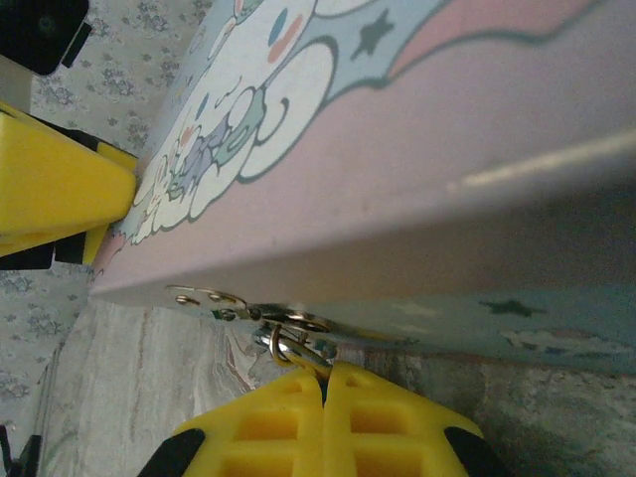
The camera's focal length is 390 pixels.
Operator: Let me know the depth of the padlock near (285, 349).
Robot: 8.7 cm.
Operator: What's the z-distance of the tin near (417, 149) from the camera?
Robot: 2.7 cm.
Operator: Say which is nearer to the lens: the spot at (366, 16) or the spot at (60, 460).
Robot: The spot at (366, 16).
Operator: How far away from the viewer does the spot at (399, 459) sit?
Robot: 5.9 cm.
Operator: What's the straight distance from the tin near (417, 149) over to the padlock near (285, 349)?
Robot: 7.0 cm.
